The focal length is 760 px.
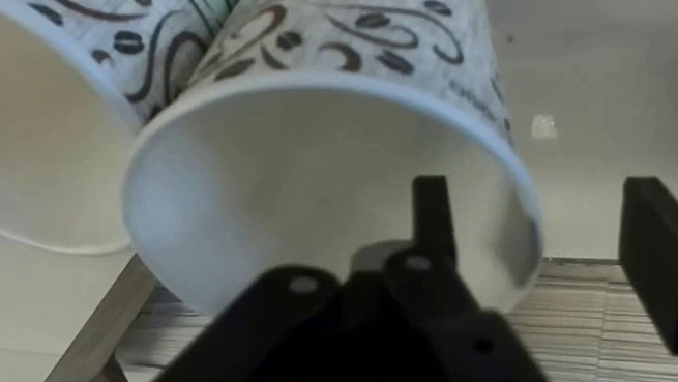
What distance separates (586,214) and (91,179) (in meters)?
0.187

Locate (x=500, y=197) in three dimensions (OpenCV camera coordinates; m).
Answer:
(0.034, 0.001, 0.158)

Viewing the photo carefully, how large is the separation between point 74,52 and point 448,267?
8.7cm

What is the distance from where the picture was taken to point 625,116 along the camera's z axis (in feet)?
0.846

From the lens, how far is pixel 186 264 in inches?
6.82

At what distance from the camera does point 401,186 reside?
18.8 centimetres

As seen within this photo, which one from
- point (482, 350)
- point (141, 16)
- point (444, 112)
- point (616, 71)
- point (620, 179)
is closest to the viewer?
point (482, 350)

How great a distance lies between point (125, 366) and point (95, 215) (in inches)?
5.15

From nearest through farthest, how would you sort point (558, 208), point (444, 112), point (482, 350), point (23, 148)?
point (482, 350) → point (444, 112) → point (23, 148) → point (558, 208)

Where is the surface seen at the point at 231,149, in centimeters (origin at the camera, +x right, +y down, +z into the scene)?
(-2.3, -0.9, 16.9)

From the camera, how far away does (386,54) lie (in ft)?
0.447

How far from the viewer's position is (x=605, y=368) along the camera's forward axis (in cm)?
29.0

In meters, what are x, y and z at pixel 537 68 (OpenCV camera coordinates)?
(0.069, -0.042, 0.256)

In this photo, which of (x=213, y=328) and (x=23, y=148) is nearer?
(x=213, y=328)

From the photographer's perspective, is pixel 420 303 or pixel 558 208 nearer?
pixel 420 303

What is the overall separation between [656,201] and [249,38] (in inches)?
3.41

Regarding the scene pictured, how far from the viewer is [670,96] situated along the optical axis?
0.246 m

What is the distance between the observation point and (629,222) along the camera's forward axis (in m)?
0.159

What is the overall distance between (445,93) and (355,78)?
16 millimetres

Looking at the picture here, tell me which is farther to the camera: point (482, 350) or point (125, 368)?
point (125, 368)

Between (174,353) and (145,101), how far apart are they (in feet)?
0.553

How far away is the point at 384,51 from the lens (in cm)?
13.7

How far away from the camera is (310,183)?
18.4 cm
